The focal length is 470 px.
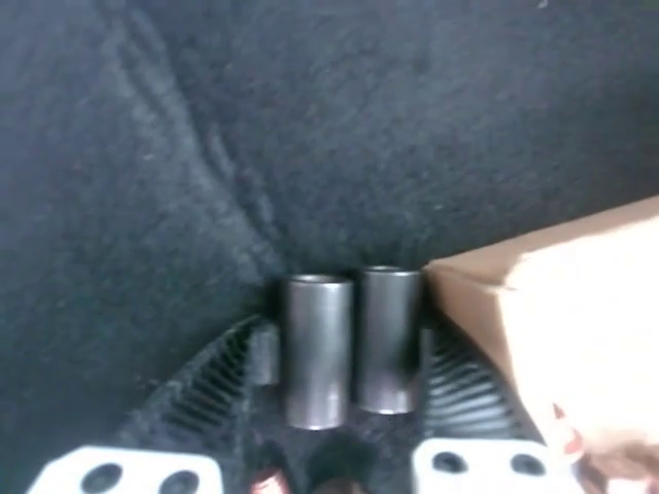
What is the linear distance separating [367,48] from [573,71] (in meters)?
0.064

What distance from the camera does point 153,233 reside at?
0.392 feet

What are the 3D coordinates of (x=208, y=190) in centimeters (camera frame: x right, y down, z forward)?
(-3.0, -1.3, 12.2)

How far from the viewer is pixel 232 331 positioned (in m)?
0.113

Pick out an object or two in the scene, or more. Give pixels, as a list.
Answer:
- open brown cardboard box [557, 297]

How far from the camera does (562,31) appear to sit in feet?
0.448

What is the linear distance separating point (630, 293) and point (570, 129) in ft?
0.174

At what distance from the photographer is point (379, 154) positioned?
0.125 metres

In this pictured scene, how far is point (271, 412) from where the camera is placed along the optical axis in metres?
0.118

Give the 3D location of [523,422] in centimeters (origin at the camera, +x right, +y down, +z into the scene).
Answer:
(3.7, 3.4, 8.7)

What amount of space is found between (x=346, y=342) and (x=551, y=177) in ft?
0.258

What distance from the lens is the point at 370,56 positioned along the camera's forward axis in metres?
0.123

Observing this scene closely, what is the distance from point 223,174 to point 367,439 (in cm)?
8.2

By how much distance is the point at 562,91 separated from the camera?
13.8cm

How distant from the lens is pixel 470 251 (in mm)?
128
